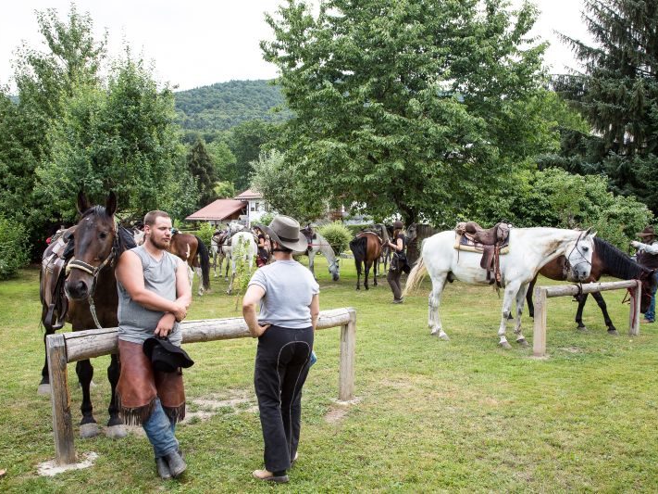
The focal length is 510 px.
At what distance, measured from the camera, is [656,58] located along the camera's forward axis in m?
25.4

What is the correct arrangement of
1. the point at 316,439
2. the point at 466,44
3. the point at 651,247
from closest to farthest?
the point at 316,439
the point at 651,247
the point at 466,44

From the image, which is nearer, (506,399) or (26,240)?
(506,399)

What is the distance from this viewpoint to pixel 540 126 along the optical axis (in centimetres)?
1772

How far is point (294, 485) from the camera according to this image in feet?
12.9

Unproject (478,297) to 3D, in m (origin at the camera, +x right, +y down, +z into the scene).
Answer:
(4.44, 1.51, 15.20)

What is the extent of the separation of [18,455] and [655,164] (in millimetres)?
27091

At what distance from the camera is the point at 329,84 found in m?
16.4

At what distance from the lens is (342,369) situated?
587 centimetres

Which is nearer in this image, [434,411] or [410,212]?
[434,411]

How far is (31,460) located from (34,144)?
20523 mm

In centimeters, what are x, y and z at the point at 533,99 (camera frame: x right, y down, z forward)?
(678, -488, 1706)

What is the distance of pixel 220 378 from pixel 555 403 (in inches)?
163

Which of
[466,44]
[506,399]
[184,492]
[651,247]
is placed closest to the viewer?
[184,492]

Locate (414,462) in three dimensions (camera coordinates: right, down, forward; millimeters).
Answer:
(724, 1835, 4355)

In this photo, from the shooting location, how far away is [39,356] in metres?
8.01

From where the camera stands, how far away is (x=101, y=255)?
4.07m

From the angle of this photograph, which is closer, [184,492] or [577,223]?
[184,492]

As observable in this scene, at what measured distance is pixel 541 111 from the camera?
1846 centimetres

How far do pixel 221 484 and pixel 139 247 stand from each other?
193cm

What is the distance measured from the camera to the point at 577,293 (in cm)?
879

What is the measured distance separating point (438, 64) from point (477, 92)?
2.10 m

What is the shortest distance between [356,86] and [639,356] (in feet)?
39.7
